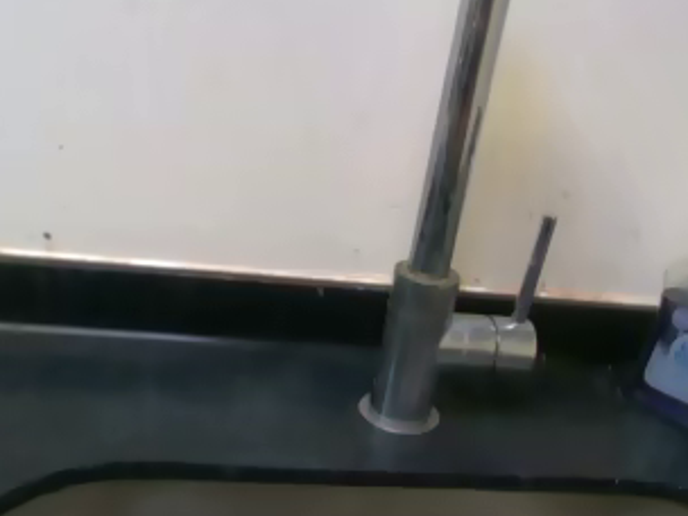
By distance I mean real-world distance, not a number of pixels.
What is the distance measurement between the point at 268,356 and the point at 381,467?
128 millimetres

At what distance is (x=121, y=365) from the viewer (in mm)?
454

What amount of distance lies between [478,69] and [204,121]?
0.587 ft

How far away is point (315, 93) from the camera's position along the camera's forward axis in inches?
18.41

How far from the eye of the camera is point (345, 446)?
1.318 feet

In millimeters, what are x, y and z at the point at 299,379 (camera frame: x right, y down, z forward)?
(-28, 77, 464)

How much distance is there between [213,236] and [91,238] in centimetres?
7.9

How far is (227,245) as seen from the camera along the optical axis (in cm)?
49.2

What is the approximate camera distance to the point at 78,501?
1.139 feet

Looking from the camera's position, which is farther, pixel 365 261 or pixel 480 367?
pixel 365 261

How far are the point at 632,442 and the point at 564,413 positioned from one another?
44 millimetres

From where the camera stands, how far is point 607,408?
1.580 ft

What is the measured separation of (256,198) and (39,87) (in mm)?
145

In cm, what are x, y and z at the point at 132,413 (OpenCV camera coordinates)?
(-11.9, 8.7, 40.8)

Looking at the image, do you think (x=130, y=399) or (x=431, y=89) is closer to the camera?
(x=130, y=399)

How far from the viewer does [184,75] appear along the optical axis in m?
0.455

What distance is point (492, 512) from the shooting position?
0.391 metres

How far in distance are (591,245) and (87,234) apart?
1.128ft

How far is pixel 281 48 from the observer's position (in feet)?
1.499

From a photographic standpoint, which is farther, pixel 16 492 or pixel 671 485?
pixel 671 485

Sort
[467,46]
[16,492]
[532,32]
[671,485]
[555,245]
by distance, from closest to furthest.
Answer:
[16,492]
[467,46]
[671,485]
[532,32]
[555,245]

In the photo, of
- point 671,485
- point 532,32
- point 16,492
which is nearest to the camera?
point 16,492

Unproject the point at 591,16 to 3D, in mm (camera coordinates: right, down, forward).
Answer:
(153, -148, 476)
